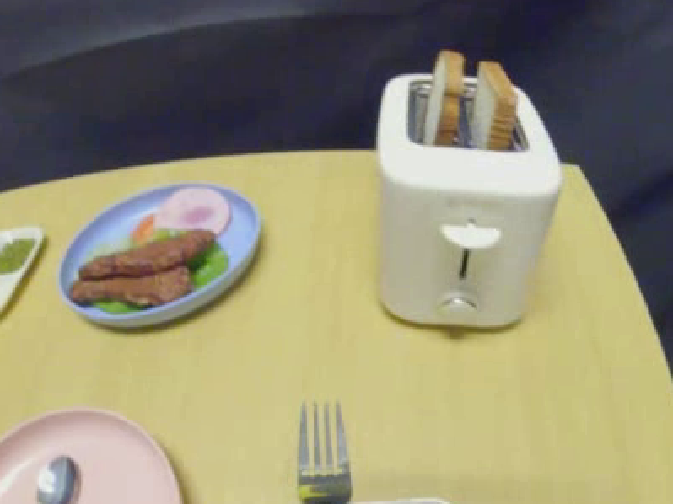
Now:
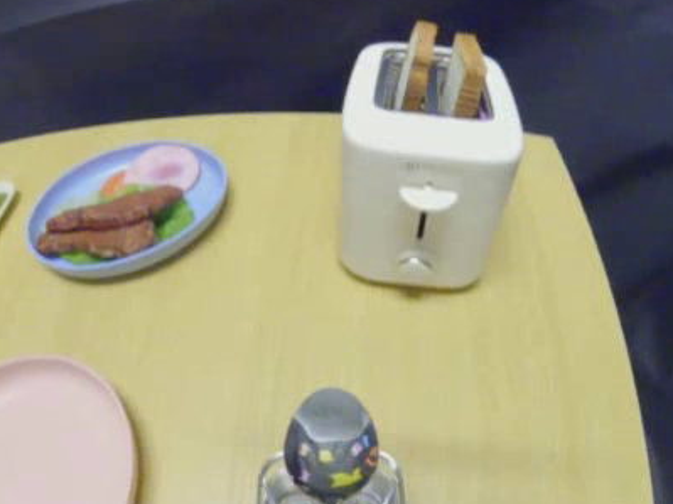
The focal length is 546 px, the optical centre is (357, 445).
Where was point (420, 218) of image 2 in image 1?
[463, 256]
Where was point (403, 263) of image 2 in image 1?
[447, 304]
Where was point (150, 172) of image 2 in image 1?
[181, 216]
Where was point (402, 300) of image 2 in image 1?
[446, 341]
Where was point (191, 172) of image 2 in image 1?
[222, 215]
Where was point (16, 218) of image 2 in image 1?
[46, 264]
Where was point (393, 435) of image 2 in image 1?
[447, 479]
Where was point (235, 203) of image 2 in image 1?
[269, 246]
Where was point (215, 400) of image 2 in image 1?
[263, 448]
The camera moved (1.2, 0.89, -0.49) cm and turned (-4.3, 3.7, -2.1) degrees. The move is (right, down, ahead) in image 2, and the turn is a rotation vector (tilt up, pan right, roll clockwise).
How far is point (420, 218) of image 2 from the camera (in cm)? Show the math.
Same point in image 1: (463, 256)
Lens distortion: too large to triangulate
Depth by eye ≈ 35.2 cm
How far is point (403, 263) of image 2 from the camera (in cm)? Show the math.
Same point in image 1: (447, 304)
Lens distortion: too large to triangulate
Depth by eye ≈ 39.5 cm
